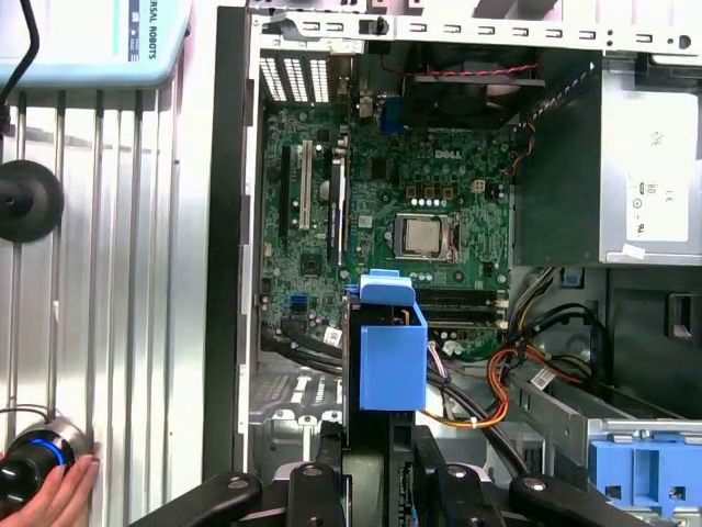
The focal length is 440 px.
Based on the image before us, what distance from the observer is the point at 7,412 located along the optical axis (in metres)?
0.432

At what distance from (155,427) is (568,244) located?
425 millimetres

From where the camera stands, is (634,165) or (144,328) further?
(144,328)

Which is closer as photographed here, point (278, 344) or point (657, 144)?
point (657, 144)

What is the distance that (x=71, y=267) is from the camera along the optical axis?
17.30 inches

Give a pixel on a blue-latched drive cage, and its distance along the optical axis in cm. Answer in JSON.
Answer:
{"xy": [643, 460], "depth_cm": 28.0}

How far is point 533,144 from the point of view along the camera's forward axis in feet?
1.305

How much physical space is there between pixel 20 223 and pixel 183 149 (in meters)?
0.176

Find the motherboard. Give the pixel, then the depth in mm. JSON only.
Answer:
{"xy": [406, 210], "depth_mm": 428}

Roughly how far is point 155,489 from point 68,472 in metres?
0.082

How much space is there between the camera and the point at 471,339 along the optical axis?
16.90 inches

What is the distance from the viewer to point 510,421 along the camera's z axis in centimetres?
38.9

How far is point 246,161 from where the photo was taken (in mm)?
276

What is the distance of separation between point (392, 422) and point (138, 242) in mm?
395

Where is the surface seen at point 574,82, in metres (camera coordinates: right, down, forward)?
(0.169, -0.141, 0.325)

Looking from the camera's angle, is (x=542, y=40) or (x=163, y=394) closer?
(x=542, y=40)

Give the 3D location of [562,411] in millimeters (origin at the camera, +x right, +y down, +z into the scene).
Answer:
(152, 102, 310)

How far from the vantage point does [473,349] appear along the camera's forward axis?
43.0 cm

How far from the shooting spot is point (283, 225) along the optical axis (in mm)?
422
